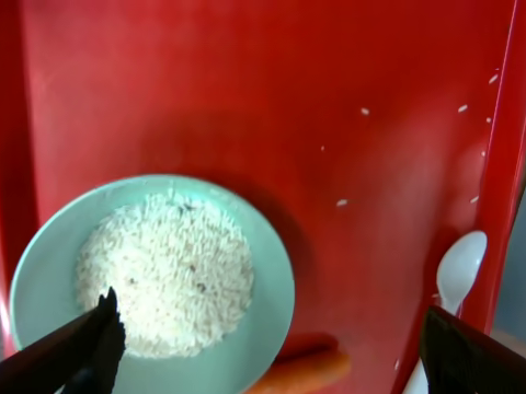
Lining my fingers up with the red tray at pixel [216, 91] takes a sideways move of three centimetres left.
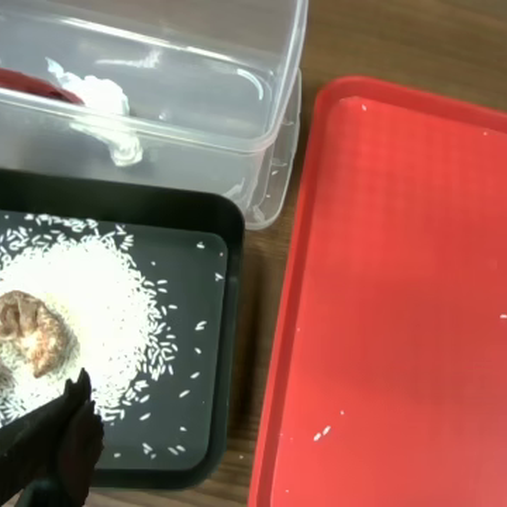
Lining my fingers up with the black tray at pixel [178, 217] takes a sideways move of ten centimetres left.
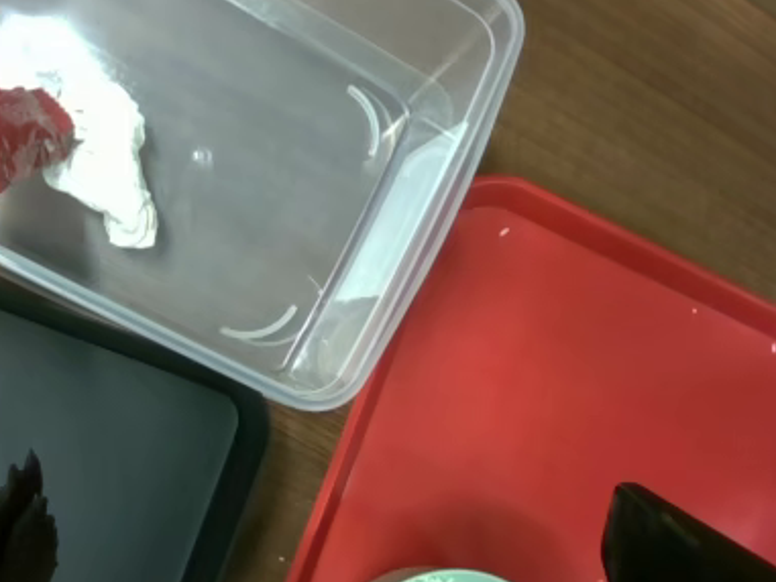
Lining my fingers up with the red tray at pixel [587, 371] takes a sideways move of fourteen centimetres right.
